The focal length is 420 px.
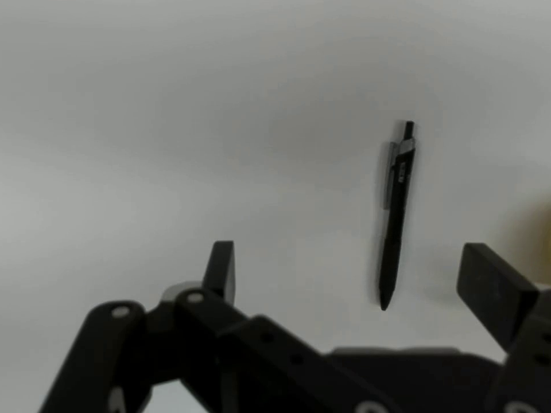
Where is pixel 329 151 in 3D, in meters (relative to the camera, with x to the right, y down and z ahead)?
(0.036, -0.037, 0.281)

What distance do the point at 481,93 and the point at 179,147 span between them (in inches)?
7.72

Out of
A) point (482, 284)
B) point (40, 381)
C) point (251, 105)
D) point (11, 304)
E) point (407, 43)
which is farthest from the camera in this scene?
point (40, 381)

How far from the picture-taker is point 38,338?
0.382 meters

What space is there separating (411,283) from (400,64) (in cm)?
15.8

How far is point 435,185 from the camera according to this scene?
282 millimetres

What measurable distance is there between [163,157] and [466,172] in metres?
0.205

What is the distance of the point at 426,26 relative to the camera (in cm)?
24.5

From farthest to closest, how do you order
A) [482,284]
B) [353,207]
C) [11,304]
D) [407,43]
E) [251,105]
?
1. [11,304]
2. [353,207]
3. [251,105]
4. [407,43]
5. [482,284]

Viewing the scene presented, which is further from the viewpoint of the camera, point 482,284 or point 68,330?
point 68,330

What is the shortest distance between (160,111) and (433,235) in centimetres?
20.7

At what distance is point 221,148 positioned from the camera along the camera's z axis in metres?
0.289

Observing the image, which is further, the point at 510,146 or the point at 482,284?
the point at 510,146

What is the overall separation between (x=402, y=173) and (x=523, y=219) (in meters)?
0.090

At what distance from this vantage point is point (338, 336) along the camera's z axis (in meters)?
0.343

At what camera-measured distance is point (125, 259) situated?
33.6cm

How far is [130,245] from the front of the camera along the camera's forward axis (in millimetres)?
330

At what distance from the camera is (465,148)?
0.886ft

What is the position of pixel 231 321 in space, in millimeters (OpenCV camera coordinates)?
(-11, 28, 102)

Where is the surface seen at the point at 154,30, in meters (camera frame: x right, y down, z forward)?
(-0.076, -0.110, 0.262)

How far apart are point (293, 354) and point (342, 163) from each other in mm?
210

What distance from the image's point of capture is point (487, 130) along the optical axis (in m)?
0.264
